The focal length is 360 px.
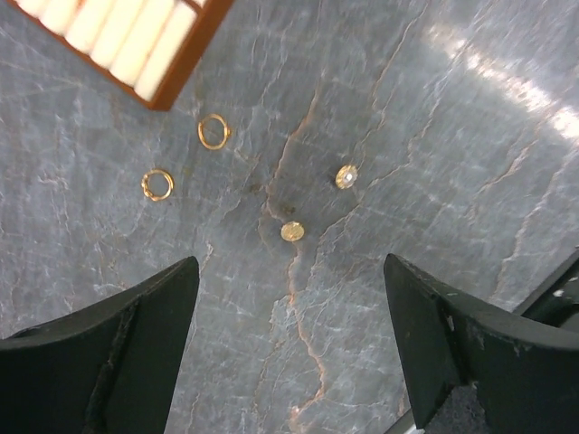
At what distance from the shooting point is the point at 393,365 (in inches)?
9.94

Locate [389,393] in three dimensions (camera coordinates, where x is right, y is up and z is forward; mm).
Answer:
(69, -129, 259)

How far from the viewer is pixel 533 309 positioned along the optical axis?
22.7 centimetres

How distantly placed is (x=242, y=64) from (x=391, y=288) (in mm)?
156

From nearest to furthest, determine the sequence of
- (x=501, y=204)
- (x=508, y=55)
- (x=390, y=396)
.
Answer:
1. (x=508, y=55)
2. (x=501, y=204)
3. (x=390, y=396)

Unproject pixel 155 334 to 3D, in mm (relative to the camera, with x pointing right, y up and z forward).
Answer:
(-40, -34, 102)

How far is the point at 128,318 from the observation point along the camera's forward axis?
0.087 metres

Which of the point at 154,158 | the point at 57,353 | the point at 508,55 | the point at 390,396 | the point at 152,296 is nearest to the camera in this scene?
the point at 57,353

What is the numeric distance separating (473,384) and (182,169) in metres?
0.207

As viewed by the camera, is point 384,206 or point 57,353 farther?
point 384,206

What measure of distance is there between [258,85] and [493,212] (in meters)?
0.162

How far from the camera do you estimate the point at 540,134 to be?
199mm

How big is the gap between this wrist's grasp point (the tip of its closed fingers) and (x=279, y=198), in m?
0.088

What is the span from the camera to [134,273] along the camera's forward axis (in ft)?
0.859

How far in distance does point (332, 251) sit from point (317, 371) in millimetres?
96

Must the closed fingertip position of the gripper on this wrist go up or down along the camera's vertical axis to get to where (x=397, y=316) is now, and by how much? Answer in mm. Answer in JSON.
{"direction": "down", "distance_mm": 18}

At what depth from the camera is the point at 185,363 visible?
0.911 ft

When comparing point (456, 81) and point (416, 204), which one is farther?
point (416, 204)

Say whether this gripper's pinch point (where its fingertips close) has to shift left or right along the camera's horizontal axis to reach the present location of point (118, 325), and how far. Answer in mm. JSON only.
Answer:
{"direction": "left", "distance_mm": 39}

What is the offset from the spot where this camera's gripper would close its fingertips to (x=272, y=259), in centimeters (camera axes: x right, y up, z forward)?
(-1.4, -0.9, 9.4)

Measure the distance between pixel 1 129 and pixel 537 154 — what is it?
349 mm

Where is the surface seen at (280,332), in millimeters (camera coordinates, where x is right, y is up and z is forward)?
(-10, -83, 258)

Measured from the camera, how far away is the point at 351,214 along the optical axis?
0.227 m

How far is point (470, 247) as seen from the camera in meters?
0.222

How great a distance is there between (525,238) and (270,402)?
8.52 inches

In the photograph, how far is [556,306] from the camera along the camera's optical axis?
224mm

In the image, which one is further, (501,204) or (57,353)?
(501,204)
